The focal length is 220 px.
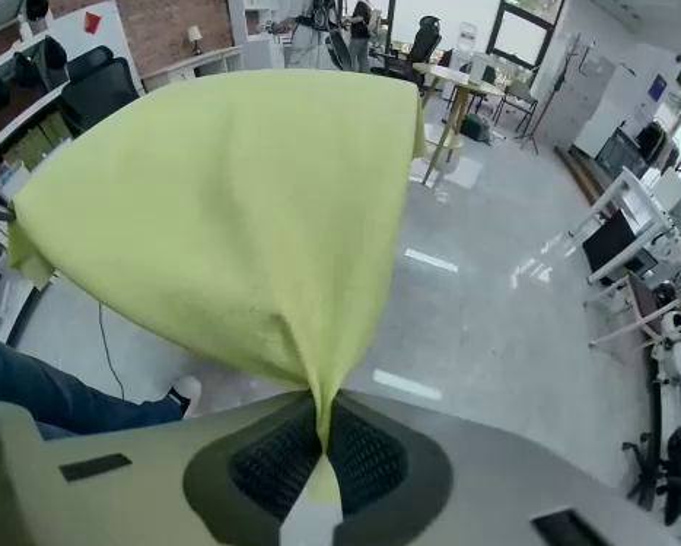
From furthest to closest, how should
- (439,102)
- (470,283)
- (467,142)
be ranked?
(439,102) > (467,142) > (470,283)

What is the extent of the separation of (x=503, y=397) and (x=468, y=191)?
197.1 centimetres

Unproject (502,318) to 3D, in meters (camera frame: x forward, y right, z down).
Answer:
(1.457, 1.193, 0.325)

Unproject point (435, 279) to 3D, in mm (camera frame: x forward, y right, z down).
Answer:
(1576, 687, 45)

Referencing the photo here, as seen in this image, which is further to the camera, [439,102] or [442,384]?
[439,102]

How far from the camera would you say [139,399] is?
95.4 cm

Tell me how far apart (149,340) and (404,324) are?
1699 mm

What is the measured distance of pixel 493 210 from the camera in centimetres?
208.2

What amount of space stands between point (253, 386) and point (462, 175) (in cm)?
288.7

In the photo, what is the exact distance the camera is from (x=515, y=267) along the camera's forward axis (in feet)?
5.63

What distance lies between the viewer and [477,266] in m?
1.68

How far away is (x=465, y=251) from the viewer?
1.75 meters

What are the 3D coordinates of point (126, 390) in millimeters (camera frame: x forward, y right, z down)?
(957, -1363, 758)

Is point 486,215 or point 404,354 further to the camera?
point 486,215

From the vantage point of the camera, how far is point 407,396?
1.16 meters

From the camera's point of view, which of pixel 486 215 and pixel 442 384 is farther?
pixel 486 215

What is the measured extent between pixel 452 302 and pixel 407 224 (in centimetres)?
74.0

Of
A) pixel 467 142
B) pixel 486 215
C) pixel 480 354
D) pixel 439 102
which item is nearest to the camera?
pixel 480 354

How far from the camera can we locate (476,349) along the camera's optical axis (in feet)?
4.36

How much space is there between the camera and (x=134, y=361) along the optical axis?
106.2cm

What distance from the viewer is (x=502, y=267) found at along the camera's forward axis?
1.70 meters

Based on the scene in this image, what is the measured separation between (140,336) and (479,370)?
2257mm

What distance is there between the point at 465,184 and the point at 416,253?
129.9cm
